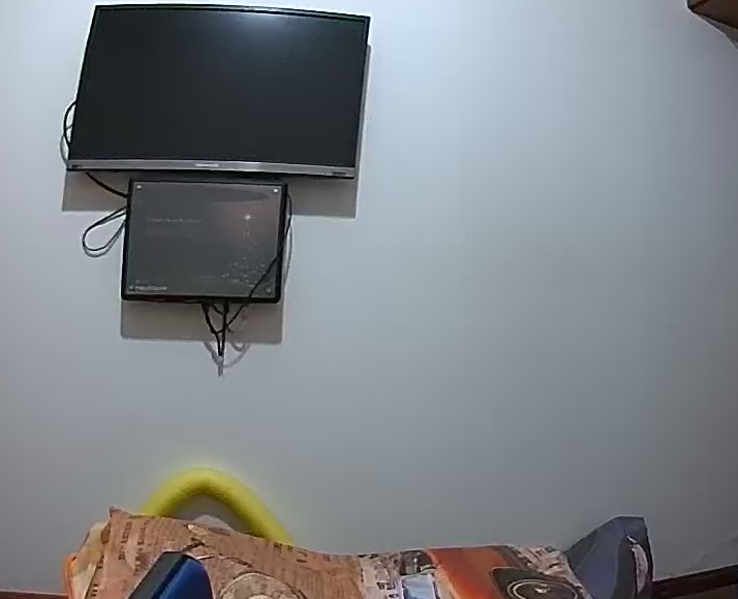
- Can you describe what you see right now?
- A pale wall with a dark screen mounted on it, a smaller dark panel with dangling cables beneath, and a yellow arched object behind patterned cushion-like items at the bottom.
- How far would I have to move to get from the wall TV near <219, 91> to point <684, 40> in a straight line (metres)?
- About 1.47 meters apart.
- Is it the case that the wall TV near <219, 91> lies farther from the camera than point <684, 40>?
- no
- I want to know how far point <625, 29> is from the camera. (Unit: metres)
- Looks like 1.77 meters.
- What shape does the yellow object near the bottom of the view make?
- A curved arch
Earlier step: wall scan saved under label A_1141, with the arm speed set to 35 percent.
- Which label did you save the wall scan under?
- The wall scan was saved under label A_1141.
